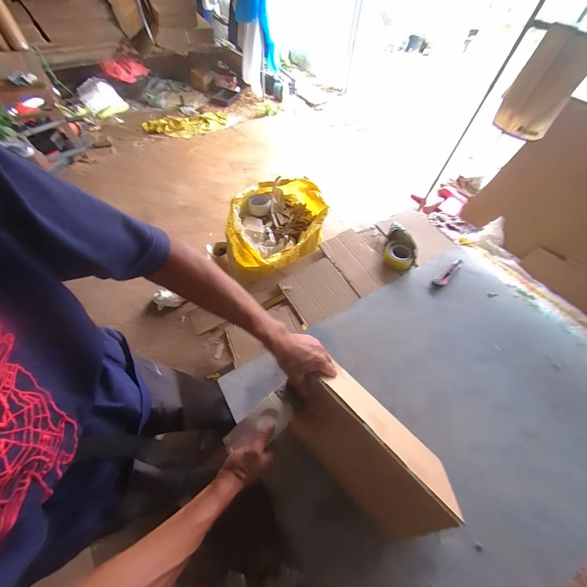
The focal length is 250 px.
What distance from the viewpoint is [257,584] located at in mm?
963

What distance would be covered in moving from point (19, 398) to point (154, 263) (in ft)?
0.61

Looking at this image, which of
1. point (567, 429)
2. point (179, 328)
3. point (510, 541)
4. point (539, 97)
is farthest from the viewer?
point (179, 328)

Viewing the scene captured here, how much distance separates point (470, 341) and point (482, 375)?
0.09 meters

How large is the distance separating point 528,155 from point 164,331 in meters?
2.42

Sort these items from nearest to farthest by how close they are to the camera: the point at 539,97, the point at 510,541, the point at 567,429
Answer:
the point at 510,541
the point at 567,429
the point at 539,97

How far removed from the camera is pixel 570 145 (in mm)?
1355

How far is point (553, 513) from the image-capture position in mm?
534

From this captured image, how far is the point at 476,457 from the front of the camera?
1.941 feet

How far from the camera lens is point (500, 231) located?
5.979 ft

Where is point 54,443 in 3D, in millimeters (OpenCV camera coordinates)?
(-238, 150, 251)

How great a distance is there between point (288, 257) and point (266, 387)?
0.42m

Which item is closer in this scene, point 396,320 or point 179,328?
point 396,320

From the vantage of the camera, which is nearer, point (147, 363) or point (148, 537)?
point (148, 537)

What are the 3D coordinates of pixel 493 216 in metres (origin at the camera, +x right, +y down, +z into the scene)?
(1.488, -0.572, 1.872)

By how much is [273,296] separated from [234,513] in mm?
1050

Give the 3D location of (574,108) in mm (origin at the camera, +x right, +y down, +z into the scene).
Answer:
(1371, -902, 1231)

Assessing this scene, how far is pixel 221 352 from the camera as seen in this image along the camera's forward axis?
0.69 metres

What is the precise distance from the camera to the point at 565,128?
1.31 m

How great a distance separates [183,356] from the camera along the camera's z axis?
1420mm

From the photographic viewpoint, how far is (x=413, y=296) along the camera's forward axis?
2.586 ft

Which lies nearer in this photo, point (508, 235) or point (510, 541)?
point (510, 541)

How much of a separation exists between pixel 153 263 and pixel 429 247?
0.90m
